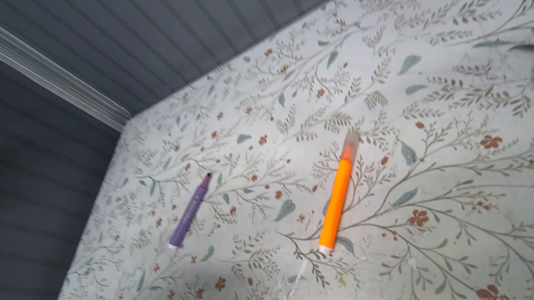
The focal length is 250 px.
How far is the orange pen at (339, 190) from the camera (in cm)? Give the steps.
Real size: about 13.5 cm
Edge pixels: (324, 251), (354, 131)
Apparent size = sqrt((354 - 324)^2 + (251 - 131)^2) = 124 px
Distance from the camera = focal length * real size / apparent size = 250 * 13.5 / 124 = 27.2 cm
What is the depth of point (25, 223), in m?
0.545
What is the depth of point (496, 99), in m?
0.239
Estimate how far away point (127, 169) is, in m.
0.600
